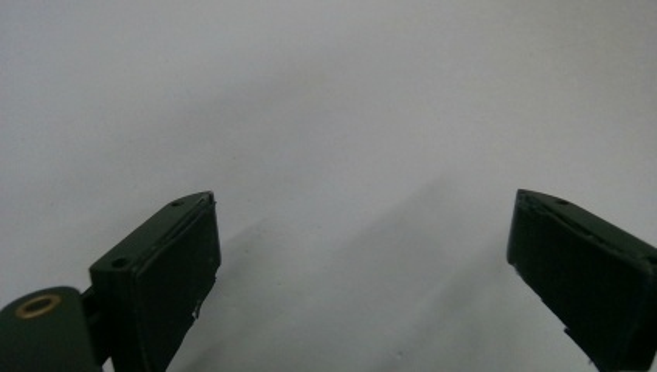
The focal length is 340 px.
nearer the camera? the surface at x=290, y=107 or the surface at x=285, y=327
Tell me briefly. I'd say the surface at x=285, y=327.
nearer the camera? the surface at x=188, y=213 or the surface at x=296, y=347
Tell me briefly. I'd say the surface at x=188, y=213.
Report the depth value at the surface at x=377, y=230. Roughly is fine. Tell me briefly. 12cm from the camera.
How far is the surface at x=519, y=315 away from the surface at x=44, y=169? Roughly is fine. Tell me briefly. About 17cm, straight-line.
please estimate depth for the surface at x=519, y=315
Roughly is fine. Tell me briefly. I'd say 11cm.
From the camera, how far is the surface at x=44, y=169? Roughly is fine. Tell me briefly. Maybe 12cm.
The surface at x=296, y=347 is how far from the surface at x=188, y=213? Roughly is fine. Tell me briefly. Roughly 5cm in a straight line.
